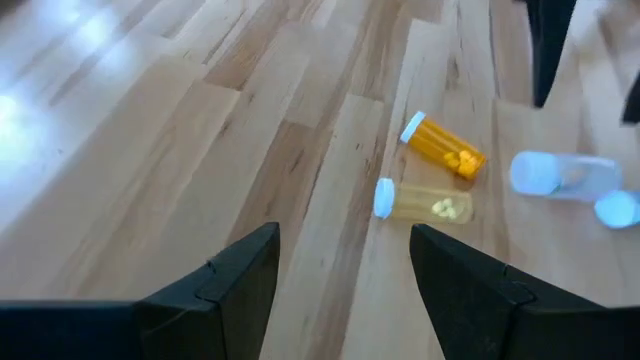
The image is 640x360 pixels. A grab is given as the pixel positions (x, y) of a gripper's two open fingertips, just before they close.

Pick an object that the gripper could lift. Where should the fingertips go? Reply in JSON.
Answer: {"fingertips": [[360, 201], [402, 202]]}

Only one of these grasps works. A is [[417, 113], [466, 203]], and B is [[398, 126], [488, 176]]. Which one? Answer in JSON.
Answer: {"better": "B", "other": "slips"}

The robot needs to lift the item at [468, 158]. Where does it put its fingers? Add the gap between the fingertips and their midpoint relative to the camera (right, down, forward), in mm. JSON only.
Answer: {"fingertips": [[427, 173], [446, 124]], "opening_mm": 57, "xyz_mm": [92, -28, 258]}

